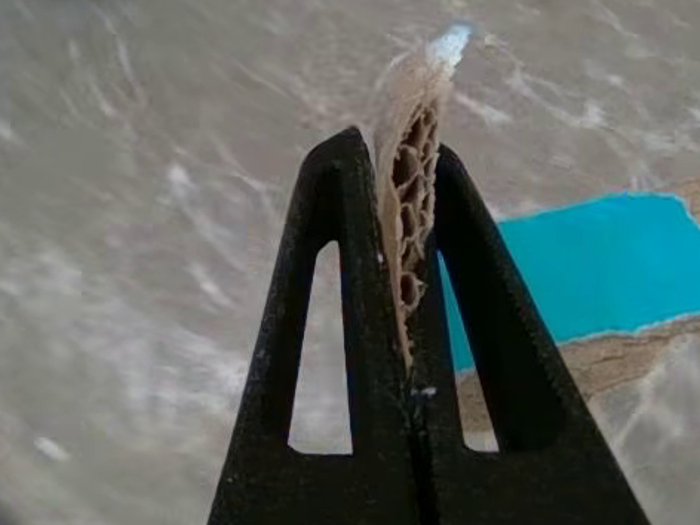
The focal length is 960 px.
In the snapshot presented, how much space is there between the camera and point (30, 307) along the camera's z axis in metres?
0.337

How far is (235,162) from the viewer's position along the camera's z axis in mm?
352

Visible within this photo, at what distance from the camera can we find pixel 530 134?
1.068ft

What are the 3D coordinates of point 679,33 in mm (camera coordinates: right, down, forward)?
(113, -80, 333)

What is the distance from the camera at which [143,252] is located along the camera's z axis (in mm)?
338

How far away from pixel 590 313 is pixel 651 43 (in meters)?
0.109

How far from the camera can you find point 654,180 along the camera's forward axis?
0.304m

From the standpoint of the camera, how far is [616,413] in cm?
26.7

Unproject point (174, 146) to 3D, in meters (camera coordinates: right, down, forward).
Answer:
(-0.068, -0.045, 0.364)

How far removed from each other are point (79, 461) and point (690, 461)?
0.580 ft

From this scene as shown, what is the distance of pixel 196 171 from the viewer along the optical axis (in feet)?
1.163

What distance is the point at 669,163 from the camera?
30.6cm

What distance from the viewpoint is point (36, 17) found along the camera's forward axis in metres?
0.432

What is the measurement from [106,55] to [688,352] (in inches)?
10.40

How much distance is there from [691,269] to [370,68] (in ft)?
0.462

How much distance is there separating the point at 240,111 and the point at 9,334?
0.118 metres

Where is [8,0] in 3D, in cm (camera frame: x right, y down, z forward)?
(-16.5, -12.6, 44.5)
